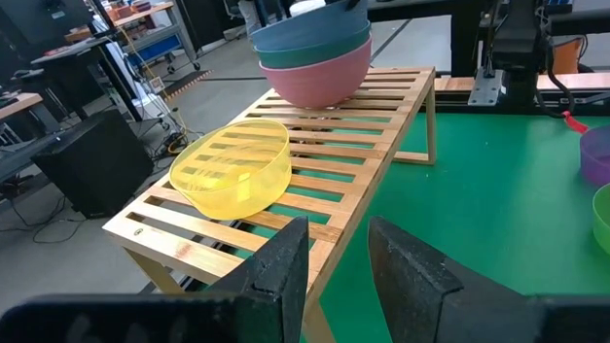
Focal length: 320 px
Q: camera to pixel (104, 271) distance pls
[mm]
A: Close to 1789 millimetres.
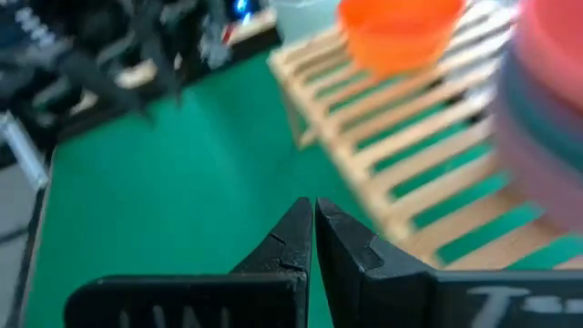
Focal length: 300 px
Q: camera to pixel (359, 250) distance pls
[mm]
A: Close to 68 millimetres.
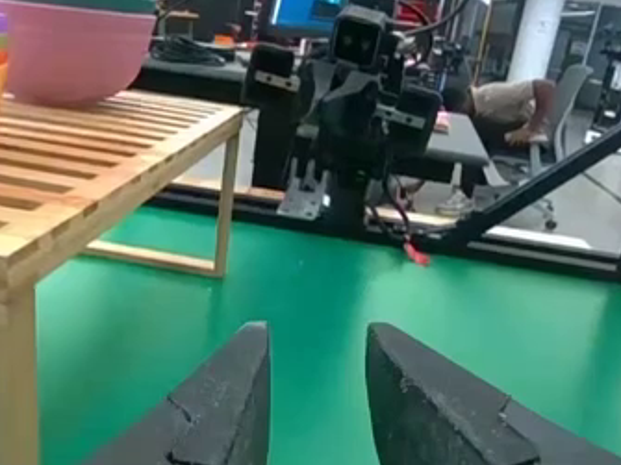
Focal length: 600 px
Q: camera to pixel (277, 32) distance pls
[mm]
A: Close to 1049 millimetres.
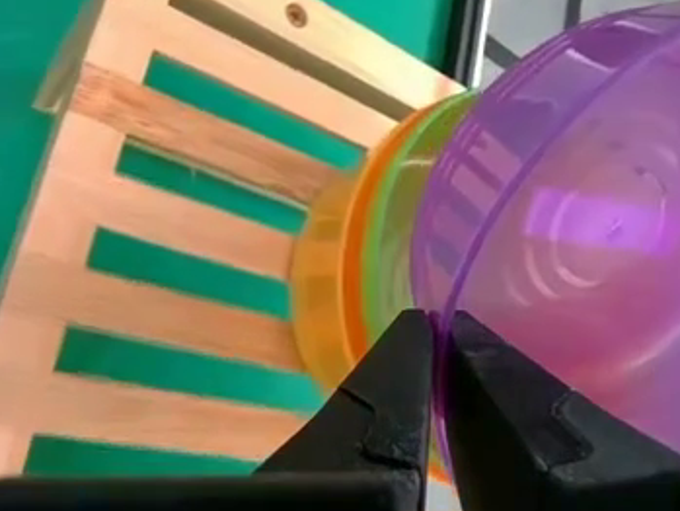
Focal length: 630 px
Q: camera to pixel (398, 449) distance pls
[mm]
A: Close to 63 millimetres.
